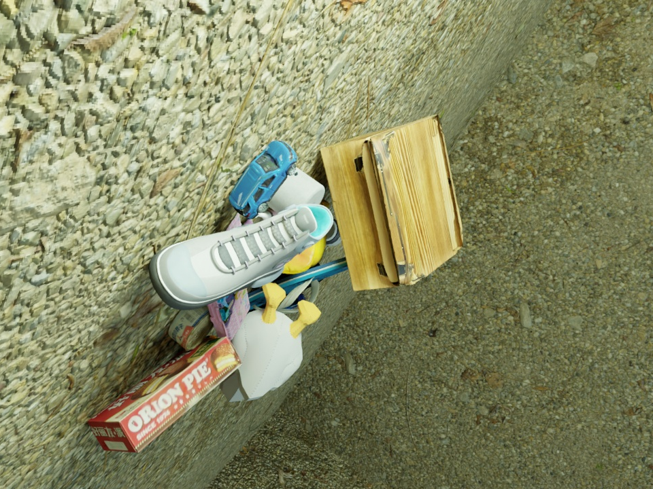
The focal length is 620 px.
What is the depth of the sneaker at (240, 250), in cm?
82.0
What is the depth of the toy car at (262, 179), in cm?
86.8
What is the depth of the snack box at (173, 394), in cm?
101.8
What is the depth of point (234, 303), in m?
1.009
